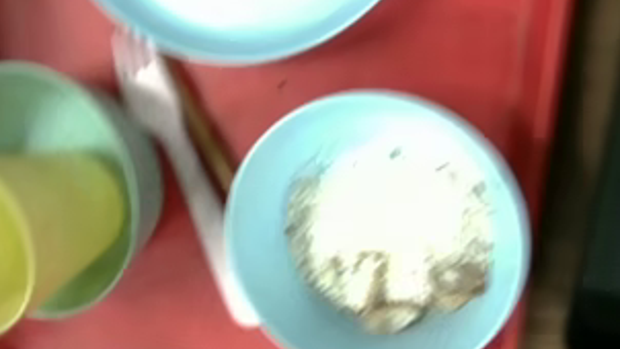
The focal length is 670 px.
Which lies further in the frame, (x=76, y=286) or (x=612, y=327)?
(x=76, y=286)

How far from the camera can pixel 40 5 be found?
336 mm

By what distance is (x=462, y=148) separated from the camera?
0.280 meters

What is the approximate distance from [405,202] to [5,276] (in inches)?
7.33

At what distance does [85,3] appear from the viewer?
1.076ft

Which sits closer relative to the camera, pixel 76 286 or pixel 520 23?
pixel 520 23

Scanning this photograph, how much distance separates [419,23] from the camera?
0.283 meters

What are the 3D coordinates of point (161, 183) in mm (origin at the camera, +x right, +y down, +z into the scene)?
(-72, 5, 325)

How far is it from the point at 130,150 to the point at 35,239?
0.057 metres

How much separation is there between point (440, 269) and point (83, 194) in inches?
6.41

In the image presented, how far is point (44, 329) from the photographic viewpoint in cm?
37.8

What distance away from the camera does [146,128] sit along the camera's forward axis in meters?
0.323

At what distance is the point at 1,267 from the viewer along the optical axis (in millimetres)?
308

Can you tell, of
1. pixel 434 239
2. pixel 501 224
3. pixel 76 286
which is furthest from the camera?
pixel 76 286

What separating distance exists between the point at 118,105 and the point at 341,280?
0.134 m

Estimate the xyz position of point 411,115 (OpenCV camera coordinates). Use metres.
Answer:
(0.040, -0.023, 0.260)

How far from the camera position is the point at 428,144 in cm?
28.6

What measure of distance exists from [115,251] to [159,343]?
0.068 m

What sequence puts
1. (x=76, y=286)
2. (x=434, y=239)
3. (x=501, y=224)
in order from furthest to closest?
(x=76, y=286) > (x=434, y=239) > (x=501, y=224)

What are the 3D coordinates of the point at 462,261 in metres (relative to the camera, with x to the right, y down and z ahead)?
(0.065, 0.037, 0.283)

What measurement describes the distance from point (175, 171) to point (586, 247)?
0.632ft

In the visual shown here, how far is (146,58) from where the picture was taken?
0.310 m

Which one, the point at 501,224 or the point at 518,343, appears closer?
the point at 501,224
